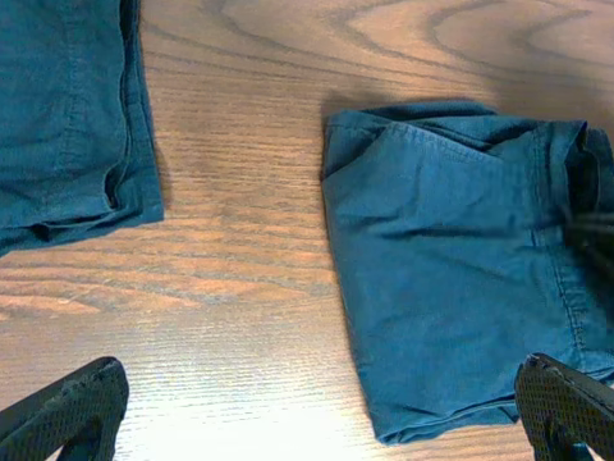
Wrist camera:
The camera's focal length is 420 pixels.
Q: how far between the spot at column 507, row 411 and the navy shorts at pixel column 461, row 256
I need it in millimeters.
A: 147
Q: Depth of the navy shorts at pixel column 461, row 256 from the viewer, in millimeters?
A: 323
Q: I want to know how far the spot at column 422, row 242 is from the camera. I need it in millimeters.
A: 324
